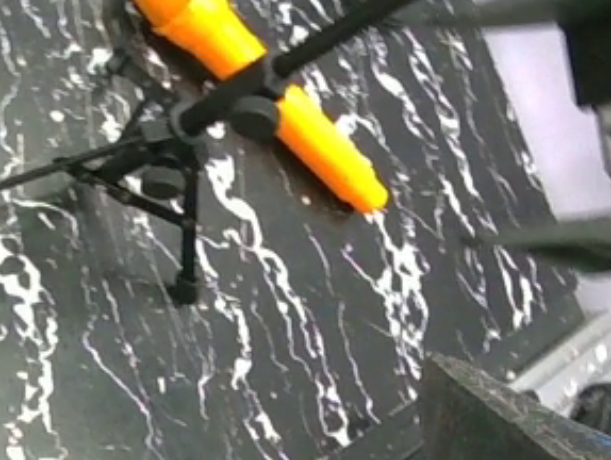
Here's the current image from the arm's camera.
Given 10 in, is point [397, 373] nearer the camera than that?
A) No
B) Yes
A
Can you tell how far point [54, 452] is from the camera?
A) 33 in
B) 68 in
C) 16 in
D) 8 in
C
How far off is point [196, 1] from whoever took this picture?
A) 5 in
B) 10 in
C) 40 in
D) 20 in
D
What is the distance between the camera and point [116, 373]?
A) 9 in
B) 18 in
B
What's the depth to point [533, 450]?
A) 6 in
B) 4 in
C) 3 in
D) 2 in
B
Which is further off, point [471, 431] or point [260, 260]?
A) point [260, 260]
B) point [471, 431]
A
